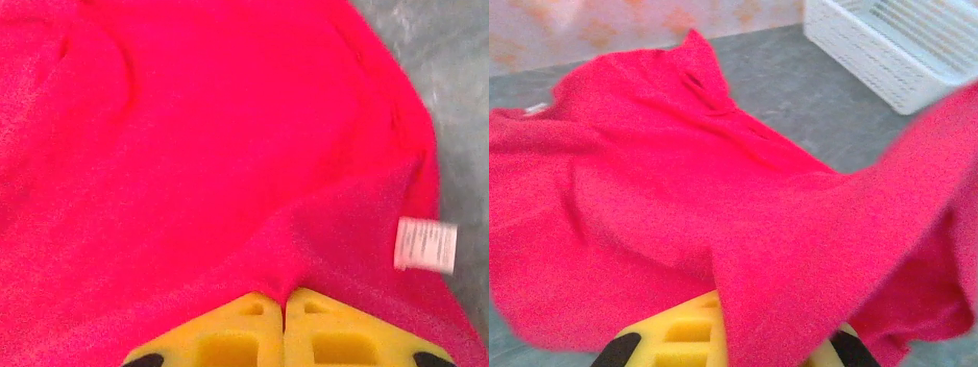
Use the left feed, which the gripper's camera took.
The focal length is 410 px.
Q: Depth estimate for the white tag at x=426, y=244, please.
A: 10.9 inches
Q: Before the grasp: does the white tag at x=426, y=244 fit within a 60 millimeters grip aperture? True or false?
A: true
